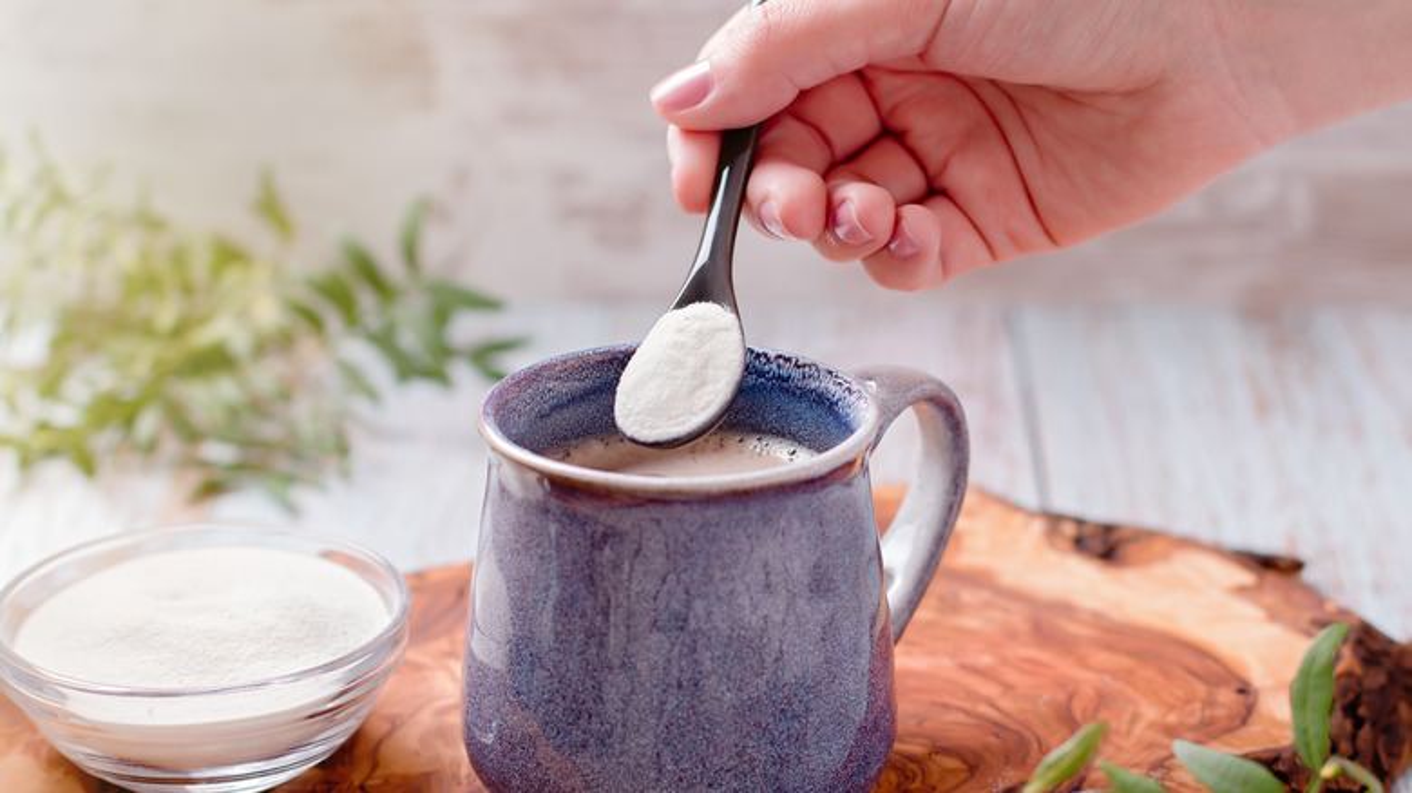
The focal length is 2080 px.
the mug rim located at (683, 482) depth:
0.399 m.
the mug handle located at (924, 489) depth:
0.484 m.
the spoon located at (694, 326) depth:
0.464 m.
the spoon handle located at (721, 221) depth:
0.495 m.
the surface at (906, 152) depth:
0.600 m.
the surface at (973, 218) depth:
0.607 m.
